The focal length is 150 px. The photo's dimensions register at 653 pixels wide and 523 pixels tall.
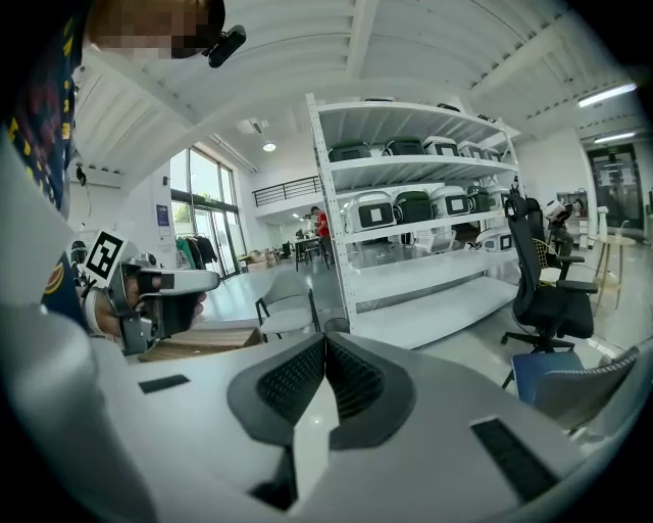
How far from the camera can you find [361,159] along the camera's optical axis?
798mm

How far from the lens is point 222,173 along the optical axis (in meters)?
5.276

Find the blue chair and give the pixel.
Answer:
(547, 379)

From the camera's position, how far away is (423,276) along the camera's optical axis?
998mm

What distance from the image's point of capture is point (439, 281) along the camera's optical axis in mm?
906

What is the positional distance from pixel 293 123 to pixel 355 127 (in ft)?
17.920

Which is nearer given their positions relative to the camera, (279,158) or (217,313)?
(217,313)

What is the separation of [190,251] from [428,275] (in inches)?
167.65

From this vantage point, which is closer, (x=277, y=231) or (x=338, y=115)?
(x=338, y=115)

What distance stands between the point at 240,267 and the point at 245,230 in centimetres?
164.9

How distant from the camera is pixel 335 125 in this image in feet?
3.115

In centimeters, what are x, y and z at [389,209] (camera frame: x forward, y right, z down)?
(99.4, 43.1, -33.1)

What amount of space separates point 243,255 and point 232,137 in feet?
15.457

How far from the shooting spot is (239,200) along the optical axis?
5.969 meters

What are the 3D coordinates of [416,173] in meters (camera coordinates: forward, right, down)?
(1.108, 0.768, -0.723)

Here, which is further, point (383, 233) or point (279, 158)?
point (279, 158)

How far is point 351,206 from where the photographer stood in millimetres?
1030

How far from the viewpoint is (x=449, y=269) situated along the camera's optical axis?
100.6 cm
